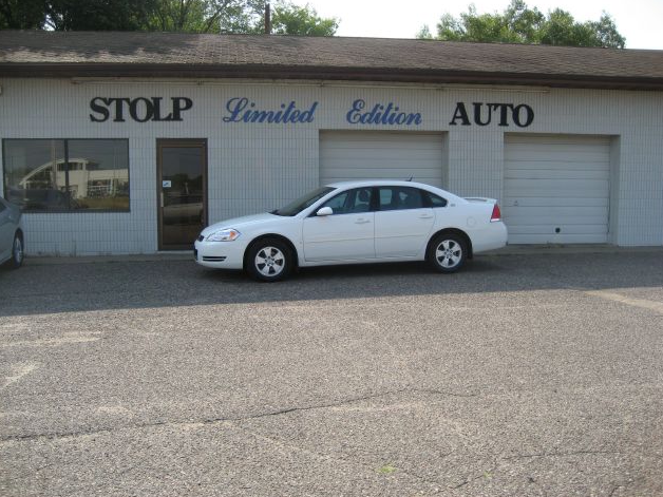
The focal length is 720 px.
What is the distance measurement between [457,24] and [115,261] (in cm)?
4238

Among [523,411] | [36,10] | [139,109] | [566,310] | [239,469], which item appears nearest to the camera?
[239,469]

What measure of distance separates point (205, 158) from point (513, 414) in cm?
994

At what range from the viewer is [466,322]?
7925mm

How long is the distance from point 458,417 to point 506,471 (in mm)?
854

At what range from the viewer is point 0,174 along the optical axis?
529 inches

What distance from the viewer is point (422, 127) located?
14330mm

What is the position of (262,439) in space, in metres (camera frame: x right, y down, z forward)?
(-0.45, 1.24, 4.63)

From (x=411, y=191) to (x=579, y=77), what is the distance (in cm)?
511

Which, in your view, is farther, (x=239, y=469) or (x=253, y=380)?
(x=253, y=380)

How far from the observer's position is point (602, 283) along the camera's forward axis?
34.6 ft

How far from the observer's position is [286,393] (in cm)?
554

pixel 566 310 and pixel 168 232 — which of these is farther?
pixel 168 232

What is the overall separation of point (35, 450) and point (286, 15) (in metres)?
52.5

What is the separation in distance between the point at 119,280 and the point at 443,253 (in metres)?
5.02

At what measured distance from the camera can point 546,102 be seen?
14.7m

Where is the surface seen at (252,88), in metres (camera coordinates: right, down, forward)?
(-1.51, -3.08, 13.75)

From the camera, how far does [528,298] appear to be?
9328 millimetres

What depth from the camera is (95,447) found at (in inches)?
177

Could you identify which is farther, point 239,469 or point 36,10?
point 36,10

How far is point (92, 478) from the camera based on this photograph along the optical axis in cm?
409

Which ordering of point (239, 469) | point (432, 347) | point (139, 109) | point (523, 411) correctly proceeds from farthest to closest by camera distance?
point (139, 109), point (432, 347), point (523, 411), point (239, 469)

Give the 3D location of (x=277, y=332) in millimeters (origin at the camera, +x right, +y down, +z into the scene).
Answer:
(-568, 883, 7476)
